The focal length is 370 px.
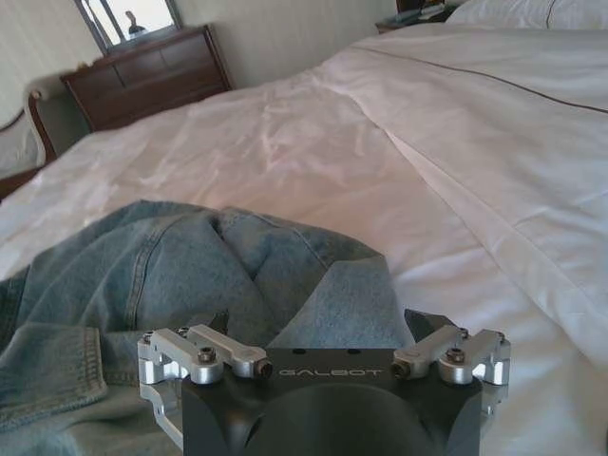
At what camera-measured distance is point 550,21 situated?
42.35 inches

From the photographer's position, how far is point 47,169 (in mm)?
1247

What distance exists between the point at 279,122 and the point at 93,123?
99.89 inches

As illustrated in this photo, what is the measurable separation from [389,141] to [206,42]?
253.3cm

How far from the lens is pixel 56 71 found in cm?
307.8

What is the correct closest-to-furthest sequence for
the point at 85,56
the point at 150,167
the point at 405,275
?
the point at 405,275, the point at 150,167, the point at 85,56

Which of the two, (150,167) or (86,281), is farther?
(150,167)

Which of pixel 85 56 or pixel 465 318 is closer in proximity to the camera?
pixel 465 318

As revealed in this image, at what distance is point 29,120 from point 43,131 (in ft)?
0.334

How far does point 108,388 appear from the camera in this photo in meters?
0.275

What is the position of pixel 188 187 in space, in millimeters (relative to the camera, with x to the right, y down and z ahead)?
(-218, -82, 726)

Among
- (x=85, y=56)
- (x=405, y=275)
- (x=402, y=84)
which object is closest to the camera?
(x=405, y=275)

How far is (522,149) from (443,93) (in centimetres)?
24.7

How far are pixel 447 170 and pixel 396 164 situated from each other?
0.413ft

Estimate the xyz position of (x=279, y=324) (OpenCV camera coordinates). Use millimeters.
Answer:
(-18, 86, 337)

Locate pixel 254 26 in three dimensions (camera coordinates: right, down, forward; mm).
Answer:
(-387, -1716, 3113)

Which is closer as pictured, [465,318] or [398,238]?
[465,318]

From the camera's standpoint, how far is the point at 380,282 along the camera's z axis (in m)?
0.320

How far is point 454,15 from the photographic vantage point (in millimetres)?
1498

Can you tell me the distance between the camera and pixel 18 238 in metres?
0.783

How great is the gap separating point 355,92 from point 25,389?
2.700 feet

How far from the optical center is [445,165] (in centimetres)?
47.9

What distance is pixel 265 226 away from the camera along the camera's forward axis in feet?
1.340
